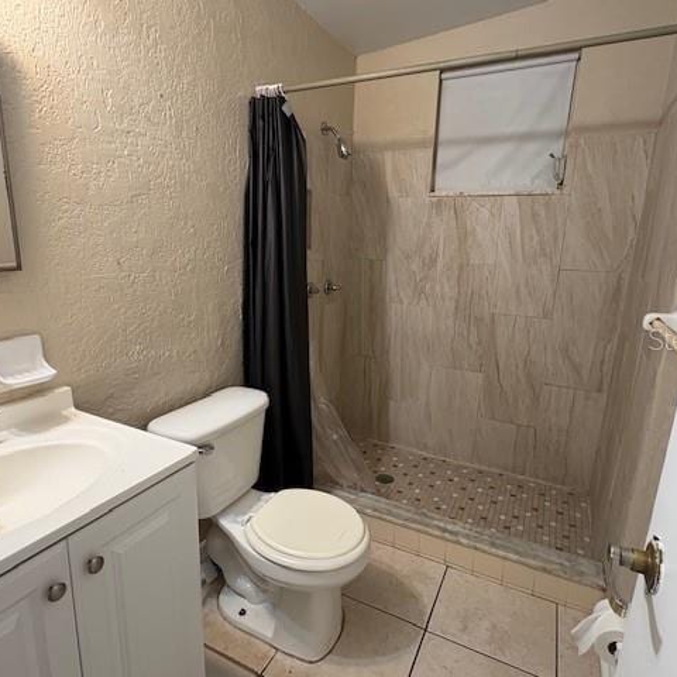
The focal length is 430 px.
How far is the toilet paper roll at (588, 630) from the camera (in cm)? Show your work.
Edge pixels: (611, 607), (575, 644)
Actual size ≈ 11.4 cm
Apparent size = √((611 − 575)² + (644 − 607)²) = 52 px
Depth = focal length × actual size ÷ apparent size = 430 × 11.4 ÷ 52 = 94.3 cm
